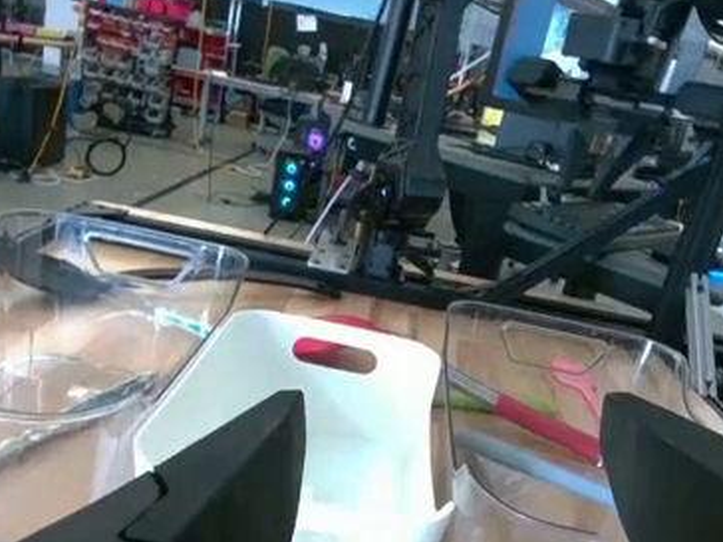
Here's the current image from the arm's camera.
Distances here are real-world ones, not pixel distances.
| the spot at pixel [648, 461] → the spot at pixel [636, 280] length | 774 mm. |
| the spot at pixel [622, 457]/the spot at pixel [82, 459] farther from lens | The spot at pixel [82, 459]. |
| nearest to cam (the spot at pixel [648, 461]|the spot at pixel [636, 280]) | The spot at pixel [648, 461]. |
| the spot at pixel [82, 459] → the spot at pixel [531, 4] length | 830 mm. |
| farther item, the spot at pixel [330, 354] vs the spot at pixel [531, 4] | The spot at pixel [531, 4]. |
| camera-to-spot at pixel [428, 197] distance | 738 mm. |
| the spot at pixel [330, 354] distance from the spot at pixel [428, 197] | 334 mm. |
